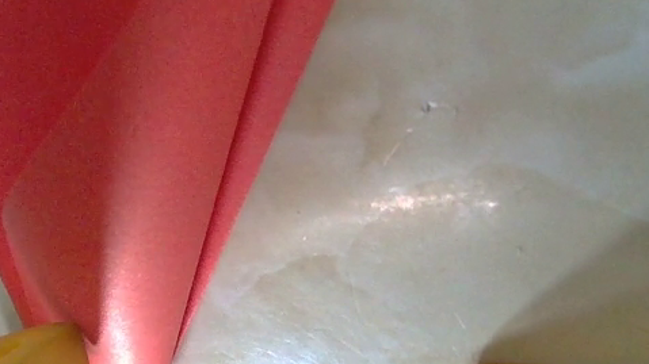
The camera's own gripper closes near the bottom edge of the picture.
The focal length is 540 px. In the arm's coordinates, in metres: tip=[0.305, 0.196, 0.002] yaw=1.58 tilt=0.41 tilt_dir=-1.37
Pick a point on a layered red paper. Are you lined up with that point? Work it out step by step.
Layered red paper: pixel (105, 88)
Going straight down, the gripper lands at: (323, 344)
Offset right in the image ≈ -0.033 m
Offset up in the image ≈ 0.046 m
Image right, in the arm's axes = (cos(yaw), sin(yaw)) = (cos(1.58), sin(1.58)) = (-0.009, 1.000)
Image up, in the arm's axes = (-sin(yaw), cos(yaw)) = (-1.000, -0.009)
Move = offset right * image right + offset up * image up = -0.033 * (-0.009, 1.000) + 0.046 * (-1.000, -0.009) = (-0.046, -0.033) m
Goal = tip + move = (0.305, 0.196) + (-0.046, -0.033) = (0.259, 0.163) m
Length of the move = sqrt((-0.046)^2 + (-0.033)^2) = 0.057 m
Lined up (within 0.02 m)? 0.057 >= 0.02, so no
